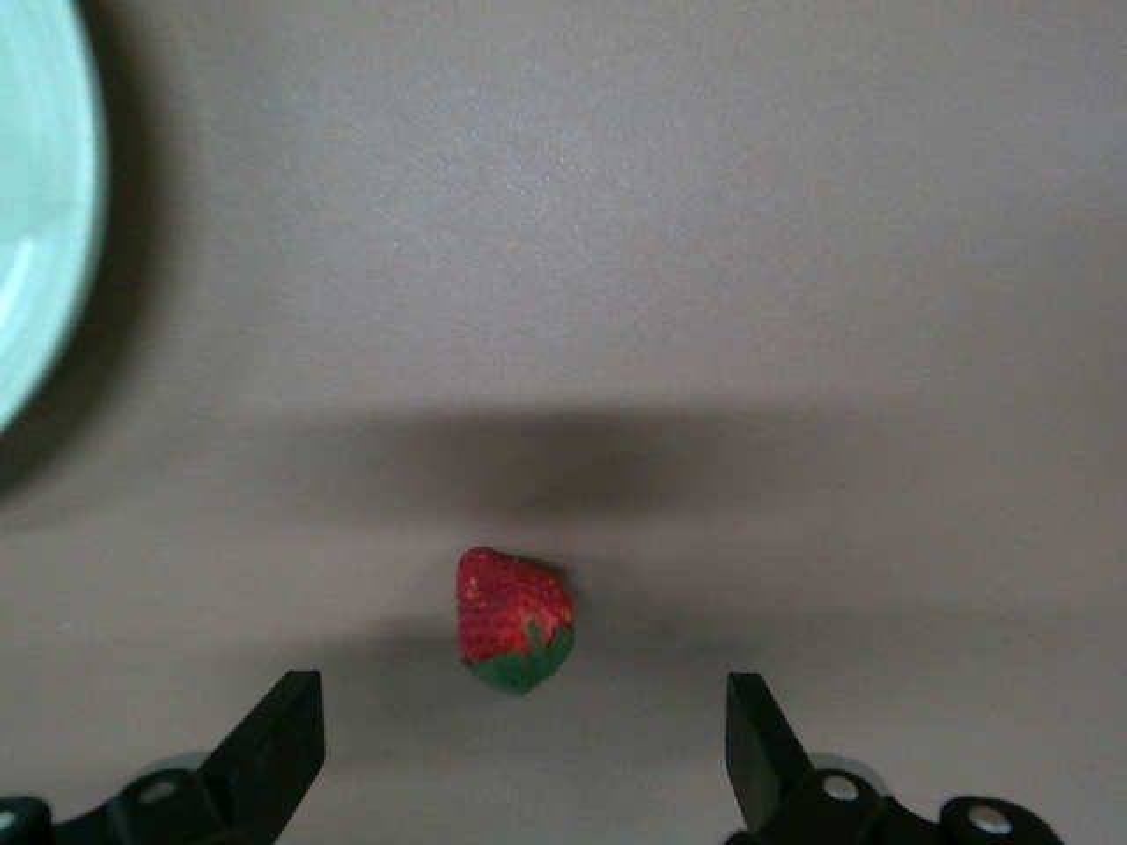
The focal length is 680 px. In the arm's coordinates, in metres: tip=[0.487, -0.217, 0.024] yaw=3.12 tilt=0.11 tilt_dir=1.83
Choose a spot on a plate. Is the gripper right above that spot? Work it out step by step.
Plate: at (37, 210)
Spot straight below the gripper: (527, 667)
Error right in the image ~ -0.114 m
Error up in the image ~ 0.115 m
Image right, in the arm's axes = (cos(yaw), sin(yaw)) = (cos(3.12), sin(3.12)) = (-1.000, 0.022)
Image up, in the arm's axes = (-sin(yaw), cos(yaw)) = (-0.022, -1.000)
Move = error right * image right + error up * image up = -0.114 * (-1.000, 0.022) + 0.115 * (-0.022, -1.000) = (0.111, -0.118) m
New position = tip + move = (0.487, -0.217) + (0.111, -0.118) = (0.598, -0.335) m
Length of the move = sqrt(0.111**2 + (-0.118)**2) = 0.162 m
Lined up (within 0.02 m)? 0.162 >= 0.02, so no
